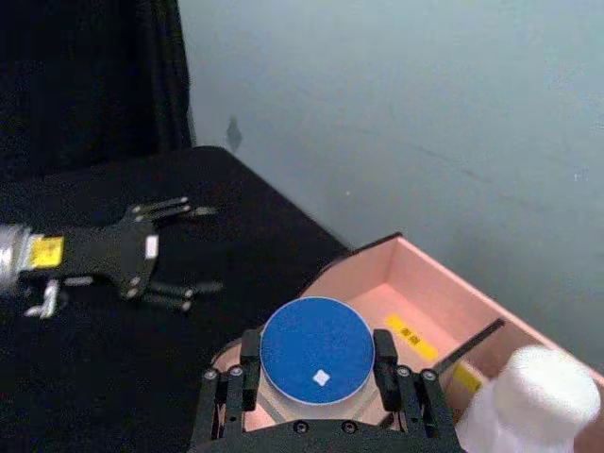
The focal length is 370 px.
- What distance is pixel (x=456, y=352) from the camera at? Answer in centimetres. Format: JSON
- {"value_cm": 24.2}
- What depth would a depth sensor at the camera report for pixel (x=199, y=126)? Answer in centimetres. Format: JSON
- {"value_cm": 89.7}
- Is the lid located at (x=315, y=349) nearer the camera than pixel (x=302, y=425) is? Format: JSON
- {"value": false}
- What's the distance to pixel (x=546, y=271) from the camera position? Answer in centimetres. Format: JSON
- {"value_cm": 32.5}
- Can you see whether pixel (x=79, y=378) or pixel (x=333, y=253) is farther from the camera? Format: JSON
- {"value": "pixel (x=333, y=253)"}
